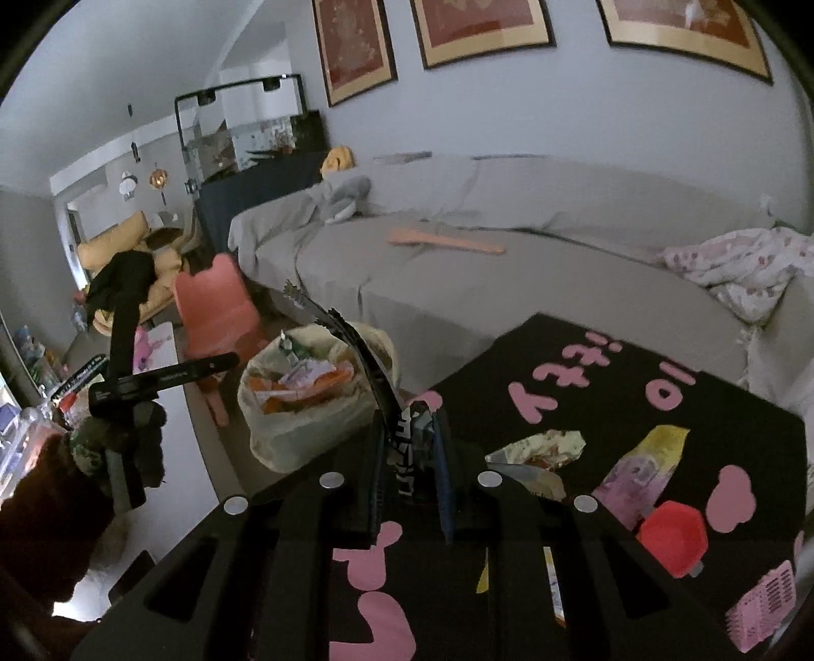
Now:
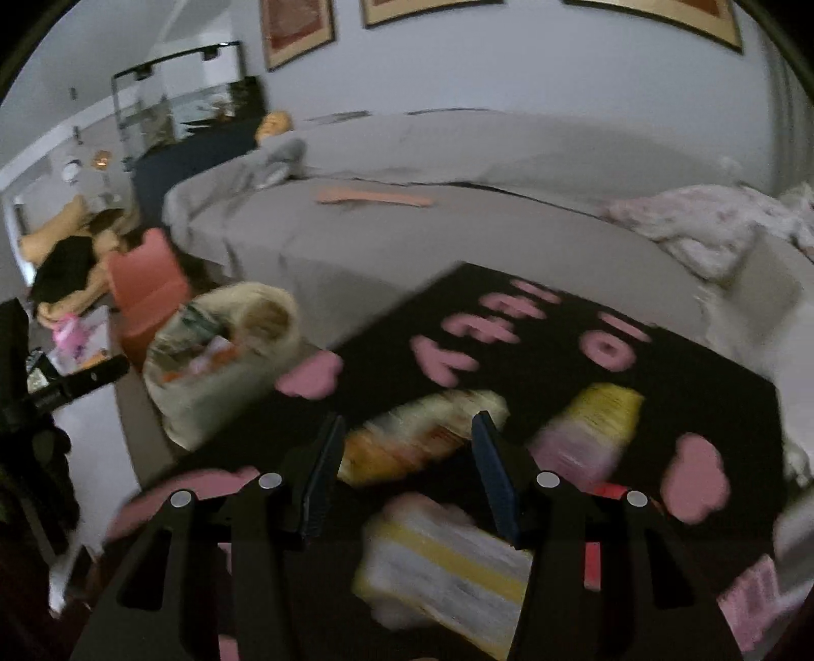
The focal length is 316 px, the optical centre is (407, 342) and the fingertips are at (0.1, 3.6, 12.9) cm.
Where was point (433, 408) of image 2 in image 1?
[537, 446]
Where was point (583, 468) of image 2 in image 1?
[645, 489]
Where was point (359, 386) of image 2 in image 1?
[468, 424]
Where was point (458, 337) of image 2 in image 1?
[542, 383]
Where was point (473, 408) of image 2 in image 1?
[566, 444]
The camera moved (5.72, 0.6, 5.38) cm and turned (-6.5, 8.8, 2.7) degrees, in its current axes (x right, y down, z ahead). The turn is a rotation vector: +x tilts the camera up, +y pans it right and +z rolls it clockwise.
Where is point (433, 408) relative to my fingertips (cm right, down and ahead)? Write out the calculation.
Same point in image 1: (537, 446)
Lens distortion: too large to triangulate
Depth by eye ~ 24.3 cm
Right of the camera = (x - centre x) * depth / focal length = (433 - 407) * 24.3 / 316 = 2.0 cm
Down from the camera = (y - centre y) * depth / focal length = (408 - 342) * 24.3 / 316 = 5.1 cm
From the fingertips = (right, down, depth) - fingertips = (2.0, 5.1, 24.3) - (0.1, 3.6, 12.9) = (1.9, 1.5, 11.4) cm
Between the fingers? no
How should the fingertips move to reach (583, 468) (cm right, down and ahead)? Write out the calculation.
Same point in image 1: (645, 489)
Lens distortion: too large to triangulate
Depth by eye ~ 18.6 cm
Right of the camera ~ 12.5 cm
Down from the camera ~ 9.0 cm
From the fingertips = (right, down, depth) - fingertips = (12.5, 9.0, 18.6) - (0.1, 3.6, 12.9) = (12.4, 5.4, 5.7) cm
Between the fingers? no
